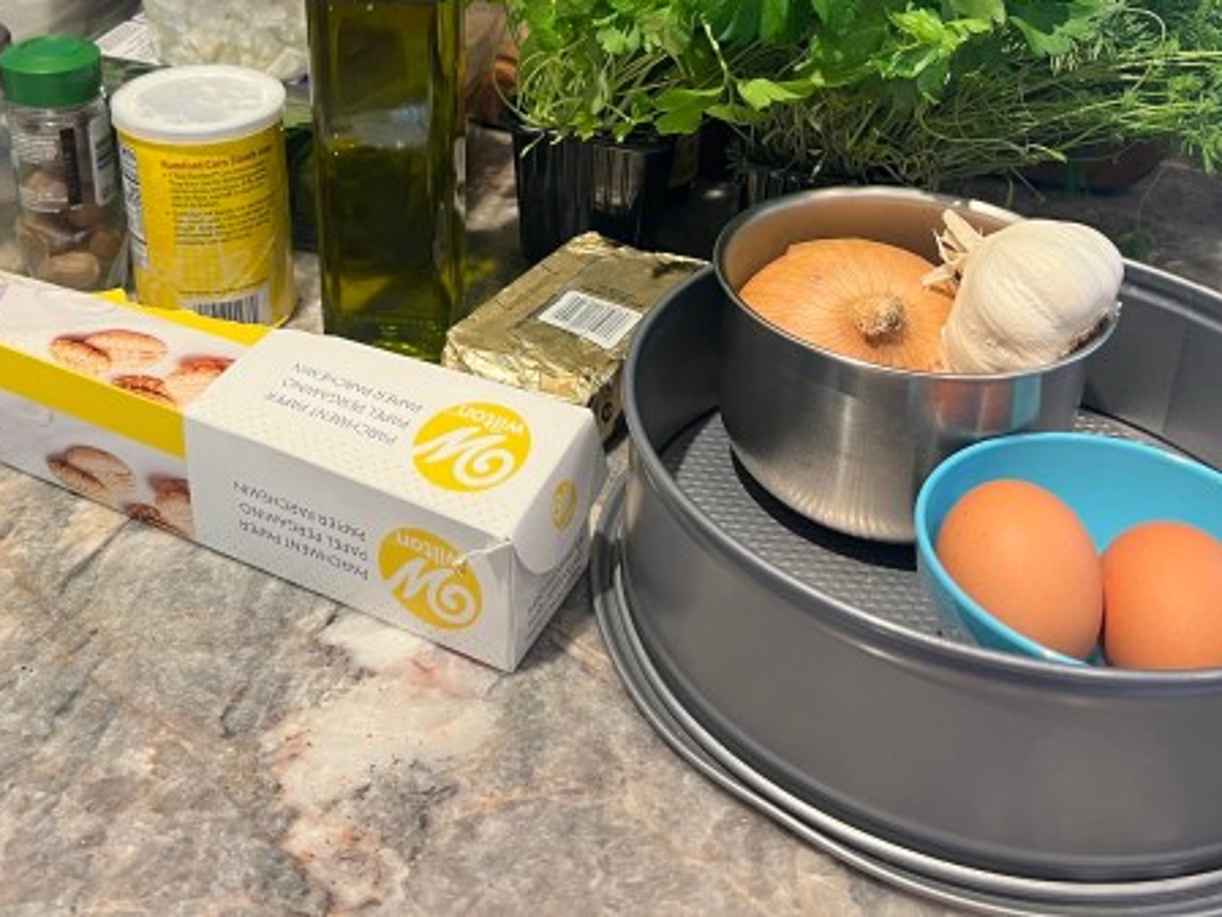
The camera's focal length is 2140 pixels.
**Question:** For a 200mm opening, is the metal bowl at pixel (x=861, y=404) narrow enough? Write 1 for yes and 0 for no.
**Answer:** 1

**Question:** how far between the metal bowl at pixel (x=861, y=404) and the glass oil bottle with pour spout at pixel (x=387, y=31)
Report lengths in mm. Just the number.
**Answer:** 215

